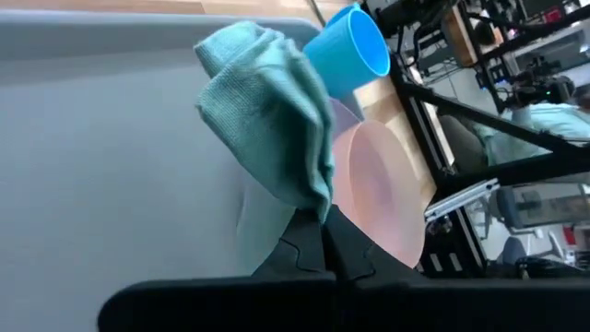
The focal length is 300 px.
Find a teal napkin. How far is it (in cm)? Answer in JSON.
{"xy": [268, 121], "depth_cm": 9.6}
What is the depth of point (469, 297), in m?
0.035
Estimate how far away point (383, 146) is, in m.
0.374
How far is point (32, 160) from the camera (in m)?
0.182
